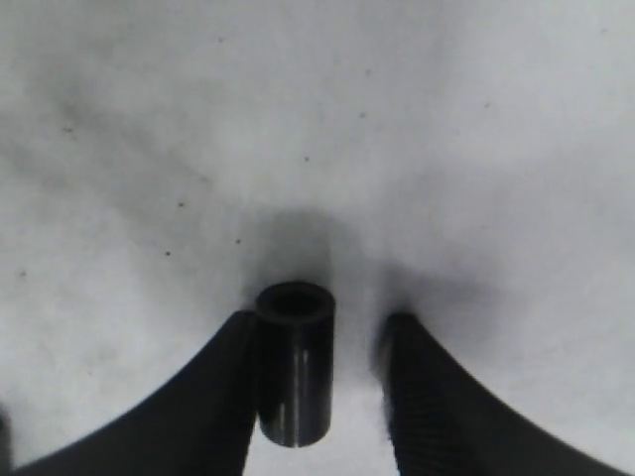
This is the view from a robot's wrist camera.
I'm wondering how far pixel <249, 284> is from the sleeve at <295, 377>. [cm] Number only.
2.2
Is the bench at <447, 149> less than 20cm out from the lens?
yes
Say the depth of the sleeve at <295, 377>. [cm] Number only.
9.5
